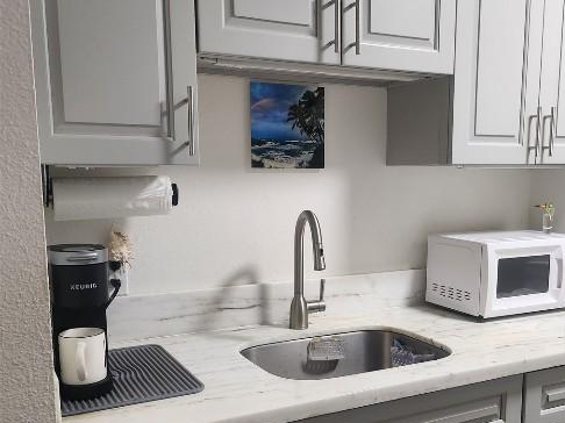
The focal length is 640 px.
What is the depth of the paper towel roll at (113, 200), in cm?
161.4
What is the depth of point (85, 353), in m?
1.376
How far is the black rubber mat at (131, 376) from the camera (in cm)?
150.5
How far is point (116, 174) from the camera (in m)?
1.588
